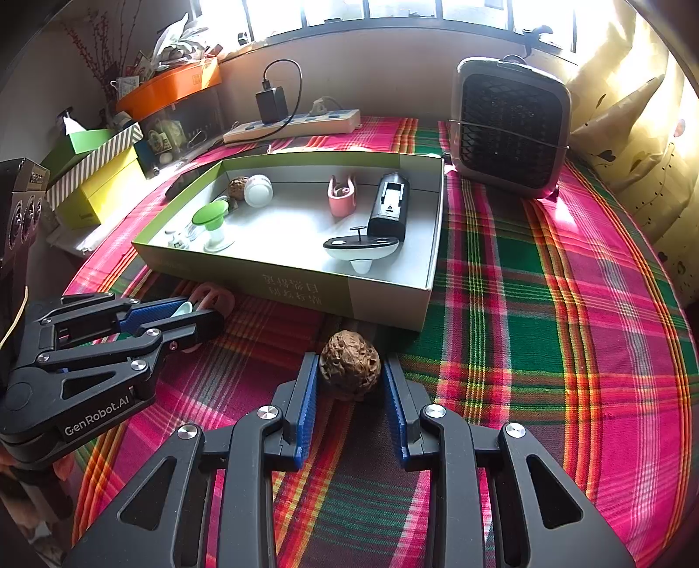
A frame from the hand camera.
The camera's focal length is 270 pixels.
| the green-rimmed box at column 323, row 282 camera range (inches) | 5.1 |
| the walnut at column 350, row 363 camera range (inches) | 4.0 |
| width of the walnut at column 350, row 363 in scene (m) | 0.026 |
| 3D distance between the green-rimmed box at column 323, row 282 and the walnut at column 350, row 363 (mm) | 44 |
